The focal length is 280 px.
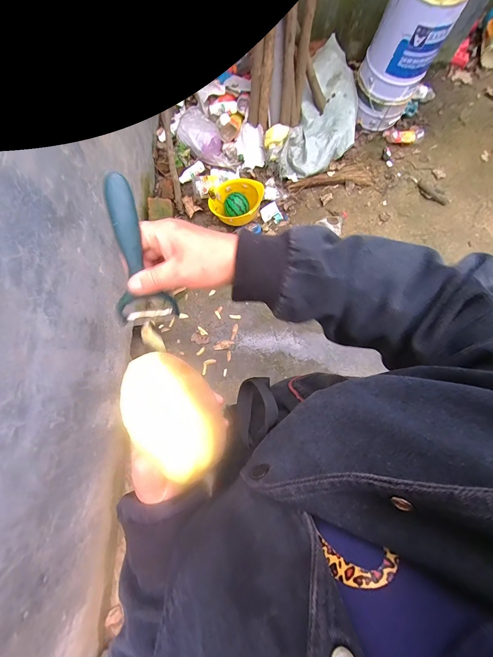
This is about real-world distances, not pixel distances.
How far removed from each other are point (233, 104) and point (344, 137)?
0.573 m

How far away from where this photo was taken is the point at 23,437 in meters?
0.622

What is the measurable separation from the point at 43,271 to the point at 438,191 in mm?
1800

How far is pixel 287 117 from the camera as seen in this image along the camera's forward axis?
1.392 meters

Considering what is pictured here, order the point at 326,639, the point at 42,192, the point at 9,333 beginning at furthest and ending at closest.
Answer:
the point at 42,192 → the point at 9,333 → the point at 326,639

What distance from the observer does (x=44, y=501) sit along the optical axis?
2.281 feet

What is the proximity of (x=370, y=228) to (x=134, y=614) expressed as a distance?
1604 millimetres

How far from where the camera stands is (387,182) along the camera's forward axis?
150.9 cm

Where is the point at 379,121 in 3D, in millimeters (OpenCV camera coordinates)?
(719, -1121, 1517)

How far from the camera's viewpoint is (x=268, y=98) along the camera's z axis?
131.4 cm

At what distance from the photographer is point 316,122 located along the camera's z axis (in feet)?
4.626

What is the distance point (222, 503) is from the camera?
228mm

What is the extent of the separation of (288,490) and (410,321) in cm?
17.4

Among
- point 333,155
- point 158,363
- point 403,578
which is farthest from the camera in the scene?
point 333,155

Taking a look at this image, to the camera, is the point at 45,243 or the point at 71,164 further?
the point at 71,164

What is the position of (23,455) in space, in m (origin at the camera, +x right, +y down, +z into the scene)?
(-0.495, 0.283, 0.620)

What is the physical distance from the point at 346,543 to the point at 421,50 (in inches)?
72.09

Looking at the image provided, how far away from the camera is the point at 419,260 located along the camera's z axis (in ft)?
0.851

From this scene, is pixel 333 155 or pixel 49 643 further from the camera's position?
pixel 333 155

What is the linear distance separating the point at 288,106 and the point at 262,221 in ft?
1.821

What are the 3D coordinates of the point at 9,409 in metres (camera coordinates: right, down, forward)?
(-0.490, 0.167, 0.579)

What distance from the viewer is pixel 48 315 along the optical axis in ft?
2.249

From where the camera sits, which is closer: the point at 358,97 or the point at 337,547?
the point at 337,547
